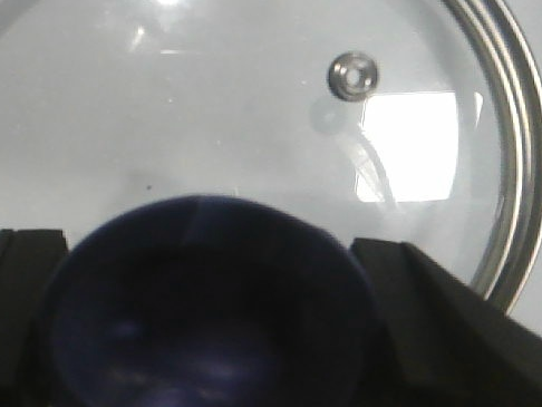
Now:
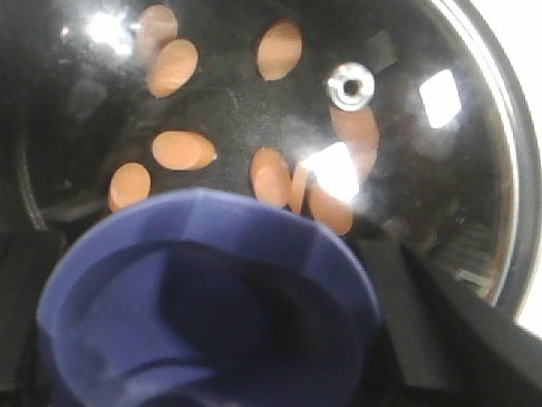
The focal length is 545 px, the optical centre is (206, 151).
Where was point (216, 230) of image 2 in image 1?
moved
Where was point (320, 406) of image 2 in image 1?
moved
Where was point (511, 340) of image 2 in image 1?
on the gripper
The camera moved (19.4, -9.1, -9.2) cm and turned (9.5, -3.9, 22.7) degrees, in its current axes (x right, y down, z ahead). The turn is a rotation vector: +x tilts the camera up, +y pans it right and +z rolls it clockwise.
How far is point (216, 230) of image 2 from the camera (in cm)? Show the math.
Match in image 1: it moved, so can't triangulate
Depth ≈ 8.2 cm
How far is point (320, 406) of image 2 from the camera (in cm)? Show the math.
Match in image 1: it moved, so can't triangulate
Depth ≈ 8.4 cm
